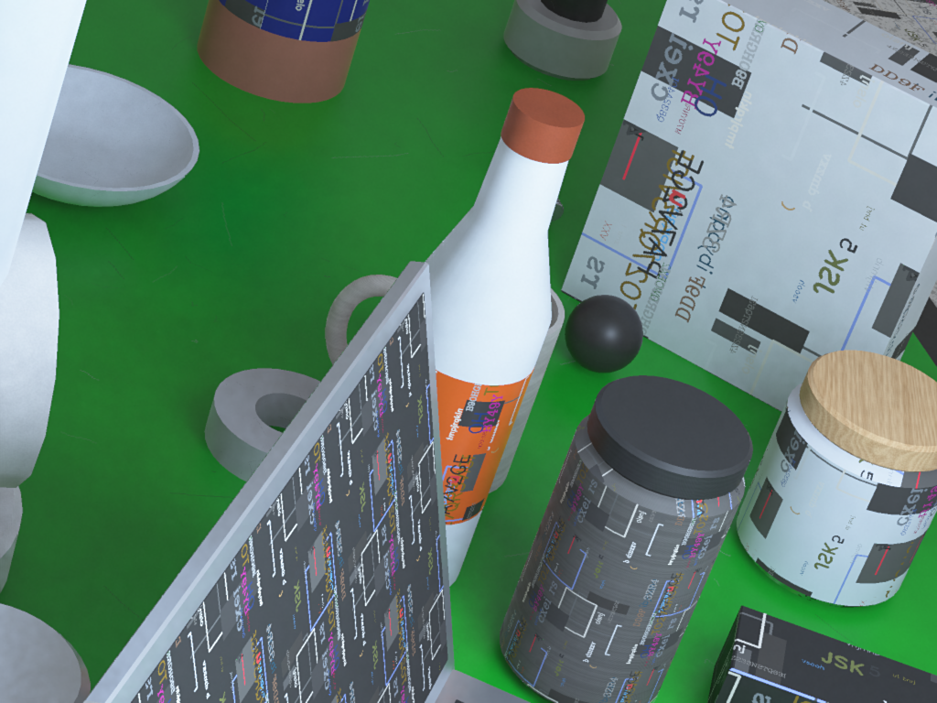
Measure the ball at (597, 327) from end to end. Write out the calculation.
True size ~ 3.9 cm
Opposite edges: (576, 306), (630, 361)
Apparent size = sqrt((630 - 576)**2 + (361 - 306)**2) = 77 px
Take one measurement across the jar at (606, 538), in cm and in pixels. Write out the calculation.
True size ~ 7.2 cm
Opposite edges: (543, 514), (707, 577)
Apparent size = sqrt((707 - 543)**2 + (577 - 514)**2) = 176 px
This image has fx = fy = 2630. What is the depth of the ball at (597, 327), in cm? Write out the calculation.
Depth = focal length * true size / apparent size = 2630 * 3.9 / 77 = 133.2 cm
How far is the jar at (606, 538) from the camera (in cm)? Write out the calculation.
Depth = focal length * true size / apparent size = 2630 * 7.2 / 176 = 107.6 cm
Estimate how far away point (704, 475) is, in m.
1.046
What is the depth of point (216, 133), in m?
1.436
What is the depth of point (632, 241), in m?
1.368
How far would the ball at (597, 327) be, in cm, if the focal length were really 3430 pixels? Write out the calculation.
Depth = focal length * true size / apparent size = 3430 * 3.9 / 77 = 173.7 cm
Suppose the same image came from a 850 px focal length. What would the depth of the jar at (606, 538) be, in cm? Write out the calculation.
Depth = focal length * true size / apparent size = 850 * 7.2 / 176 = 34.8 cm
